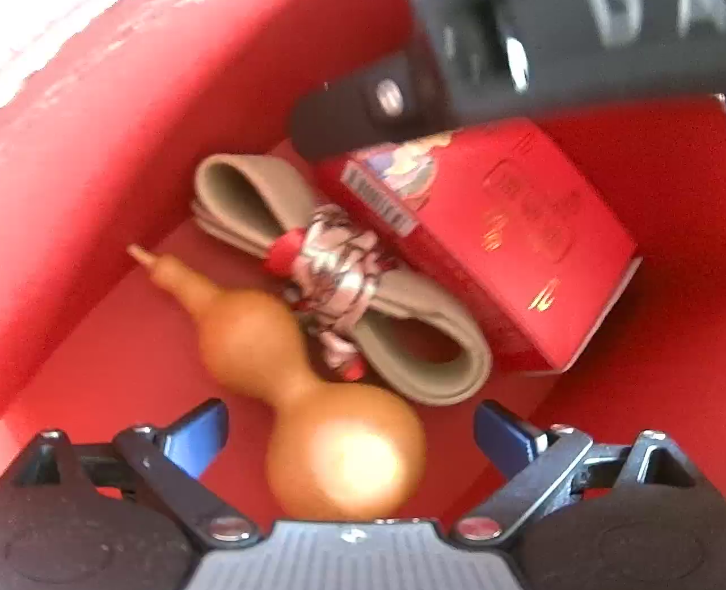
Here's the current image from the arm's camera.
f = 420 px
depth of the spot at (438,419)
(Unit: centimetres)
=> 19.7
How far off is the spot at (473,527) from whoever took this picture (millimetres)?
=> 60
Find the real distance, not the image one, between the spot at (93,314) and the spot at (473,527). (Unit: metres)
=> 0.188
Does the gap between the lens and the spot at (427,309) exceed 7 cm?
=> yes
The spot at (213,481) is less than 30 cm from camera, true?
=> yes
